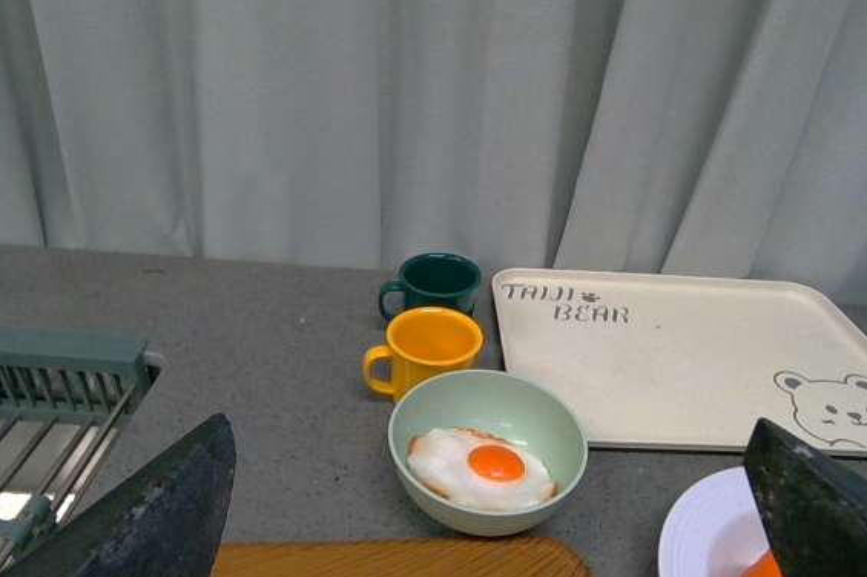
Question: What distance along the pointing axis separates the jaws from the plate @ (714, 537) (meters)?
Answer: Along the gripper's pointing direction, the plate @ (714, 537) lies ahead of the fingertips by 0.195 meters.

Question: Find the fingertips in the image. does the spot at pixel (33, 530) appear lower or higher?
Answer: In the image, the spot at pixel (33, 530) appears lower than the fingertips.

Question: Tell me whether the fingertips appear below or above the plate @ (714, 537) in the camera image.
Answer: In the camera image, the fingertips are above the plate @ (714, 537).

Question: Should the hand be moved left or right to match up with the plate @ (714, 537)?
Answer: Aligning the TCP with the plate @ (714, 537) requires a shift to the right.

